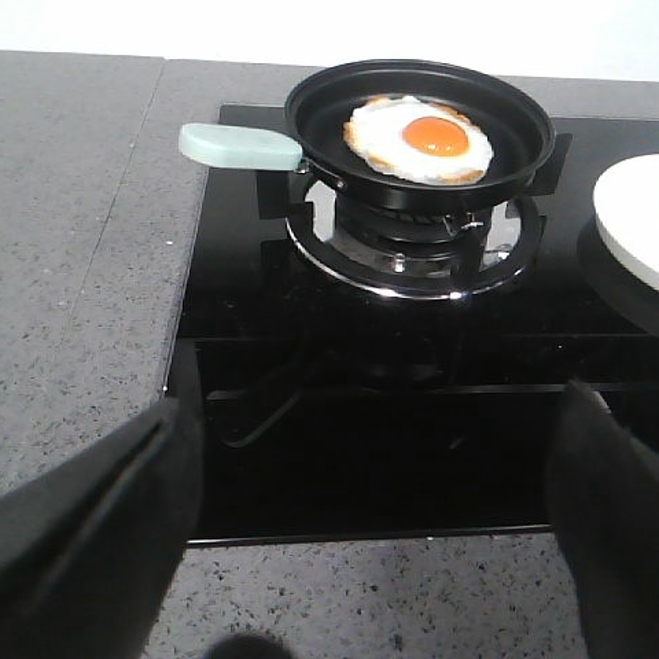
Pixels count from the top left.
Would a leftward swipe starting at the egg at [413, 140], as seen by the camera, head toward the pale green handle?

yes

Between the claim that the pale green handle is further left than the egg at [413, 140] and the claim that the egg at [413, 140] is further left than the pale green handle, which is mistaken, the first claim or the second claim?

the second claim

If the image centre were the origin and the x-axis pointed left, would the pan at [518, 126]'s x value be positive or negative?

negative

